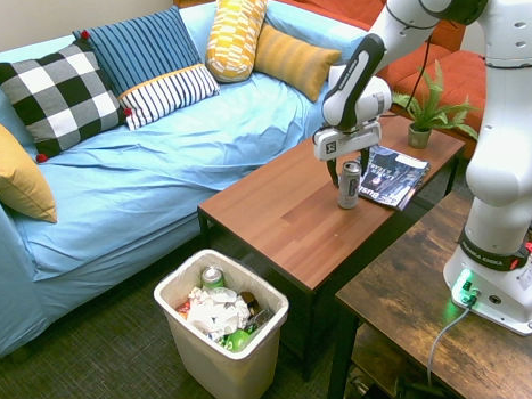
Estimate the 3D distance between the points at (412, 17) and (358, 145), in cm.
45.1
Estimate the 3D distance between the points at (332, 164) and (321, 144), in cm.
8.1
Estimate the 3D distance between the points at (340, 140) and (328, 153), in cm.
4.5
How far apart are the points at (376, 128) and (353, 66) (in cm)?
32.1
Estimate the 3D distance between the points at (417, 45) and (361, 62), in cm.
11.4
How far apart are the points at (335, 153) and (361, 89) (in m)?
0.28
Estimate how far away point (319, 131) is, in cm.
117.9
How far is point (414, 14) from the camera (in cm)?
84.7
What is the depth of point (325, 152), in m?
1.20
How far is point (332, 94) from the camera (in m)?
1.03
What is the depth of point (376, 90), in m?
1.06
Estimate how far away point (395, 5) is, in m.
0.86
